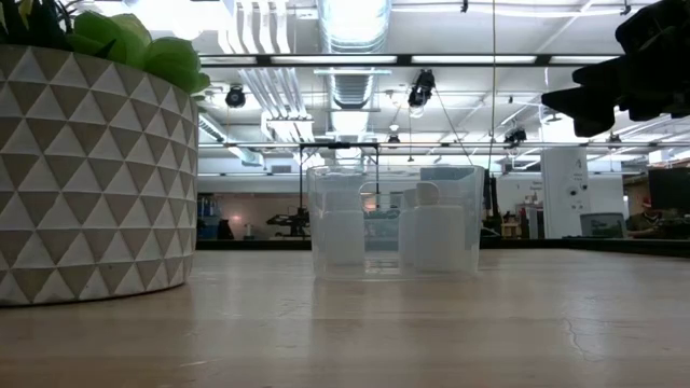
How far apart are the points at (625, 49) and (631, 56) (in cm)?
9.1
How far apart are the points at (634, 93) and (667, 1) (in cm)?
10.9
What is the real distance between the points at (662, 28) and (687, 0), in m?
0.026
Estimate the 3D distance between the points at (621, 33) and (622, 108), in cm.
8.3
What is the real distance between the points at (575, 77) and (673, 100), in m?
0.098
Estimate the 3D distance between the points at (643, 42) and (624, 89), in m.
0.096
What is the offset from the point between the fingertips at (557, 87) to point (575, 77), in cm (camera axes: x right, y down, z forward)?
-0.1, -0.1, -2.9
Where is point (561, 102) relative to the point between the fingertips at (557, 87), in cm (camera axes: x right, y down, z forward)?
1.9, 0.9, 2.6
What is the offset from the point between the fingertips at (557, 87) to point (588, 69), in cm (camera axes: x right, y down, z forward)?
0.9, -0.8, -3.2
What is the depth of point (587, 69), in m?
0.334
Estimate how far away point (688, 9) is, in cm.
32.9
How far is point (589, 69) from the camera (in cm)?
33.4
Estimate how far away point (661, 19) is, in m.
0.348
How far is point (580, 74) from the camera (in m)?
0.335
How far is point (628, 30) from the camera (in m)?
0.382
